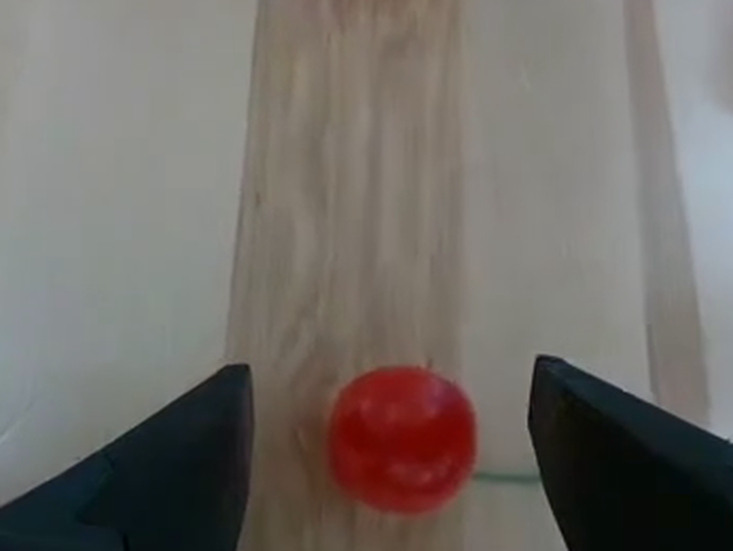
Before the grasp: does the small red cherry near (401, 439) fit within a 5 cm grip aperture? Reply YES or NO.
YES
Along the viewing direction, how far away is the small red cherry near (401, 439), in cm? Leave out the unit.
11.0
